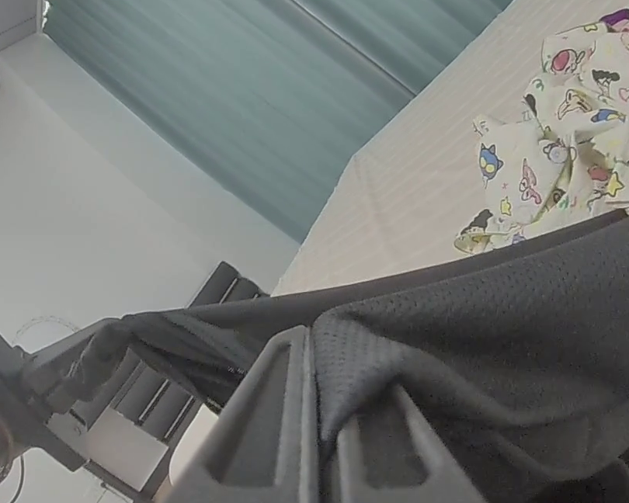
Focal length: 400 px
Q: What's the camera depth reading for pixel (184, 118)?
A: I'd estimate 8.6 ft.
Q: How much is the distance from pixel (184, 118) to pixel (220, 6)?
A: About 3.2 ft apart.
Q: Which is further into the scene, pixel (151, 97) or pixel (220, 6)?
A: The more distant is pixel (151, 97).
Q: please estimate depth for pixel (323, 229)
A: Depth: 4.7 ft.
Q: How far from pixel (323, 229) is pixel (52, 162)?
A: Around 8.1 ft.
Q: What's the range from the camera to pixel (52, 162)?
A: I'd estimate 8.9 ft.
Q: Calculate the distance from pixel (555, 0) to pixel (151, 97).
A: Looks like 8.6 ft.
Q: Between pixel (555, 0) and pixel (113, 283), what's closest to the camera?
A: Going with pixel (555, 0).
